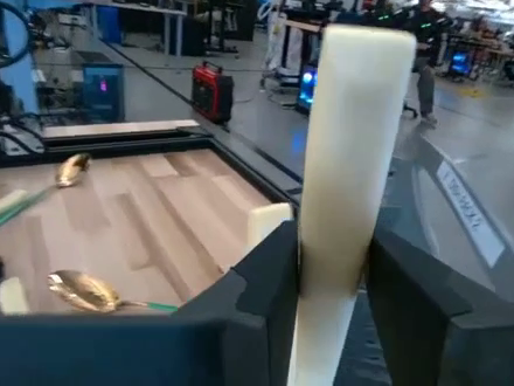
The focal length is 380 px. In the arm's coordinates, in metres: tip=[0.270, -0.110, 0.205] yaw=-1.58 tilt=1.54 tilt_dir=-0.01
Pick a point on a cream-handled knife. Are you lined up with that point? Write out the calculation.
Cream-handled knife: at (345, 164)
Where the gripper would land if lowered straight down: below the picture
Offset right in the picture ≈ -0.004 m
Offset up in the picture ≈ -0.018 m, ignoring height (the point only appears above the landing spot because of the viewpoint)
Picture right, in the arm's axes = (cos(yaw), sin(yaw)) = (cos(-1.58), sin(-1.58)) = (-0.009, -1.000)
Picture up, in the arm's axes = (-sin(yaw), cos(yaw)) = (1.000, -0.009)
Move = offset right × picture right + offset up × picture up = -0.004 × (-0.009, -1.000) + (-0.018) × (1.000, -0.009) = (-0.018, 0.004) m
New position = tip + move = (0.270, -0.110) + (-0.018, 0.004) = (0.252, -0.106) m
Length of the move = √((-0.018)² + 0.004²) = 0.018 m
Lined up (within 0.02 m)? 0.018 < 0.02, so yes
